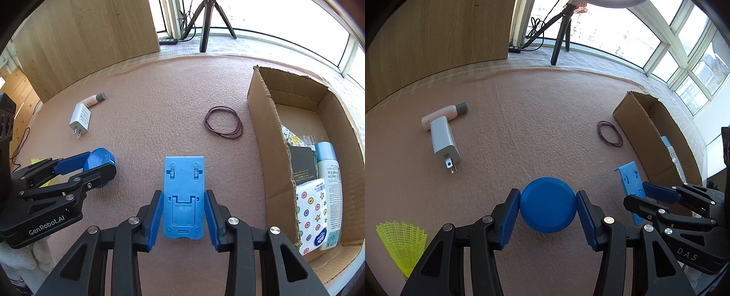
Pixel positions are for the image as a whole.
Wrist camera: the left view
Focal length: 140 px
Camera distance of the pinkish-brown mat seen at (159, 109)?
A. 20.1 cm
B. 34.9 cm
A
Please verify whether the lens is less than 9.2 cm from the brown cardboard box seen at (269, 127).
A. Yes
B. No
B
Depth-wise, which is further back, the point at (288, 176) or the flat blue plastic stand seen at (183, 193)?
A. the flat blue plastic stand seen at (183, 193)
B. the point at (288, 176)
A
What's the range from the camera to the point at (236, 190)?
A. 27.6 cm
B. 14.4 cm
B
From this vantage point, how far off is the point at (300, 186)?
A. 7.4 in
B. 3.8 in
B
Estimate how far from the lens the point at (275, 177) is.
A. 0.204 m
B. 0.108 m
B
